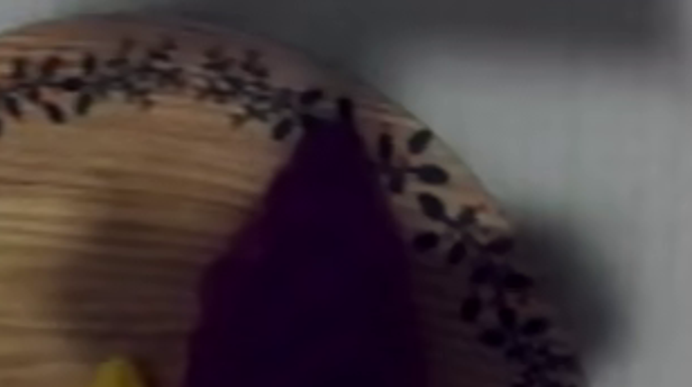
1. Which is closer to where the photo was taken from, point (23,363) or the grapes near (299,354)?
the grapes near (299,354)
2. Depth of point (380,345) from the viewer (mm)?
216 mm
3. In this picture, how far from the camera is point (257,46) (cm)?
24.8 cm
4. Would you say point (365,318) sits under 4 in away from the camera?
no
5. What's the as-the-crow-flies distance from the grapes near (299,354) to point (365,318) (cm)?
1.8 cm
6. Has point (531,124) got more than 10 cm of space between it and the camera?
yes
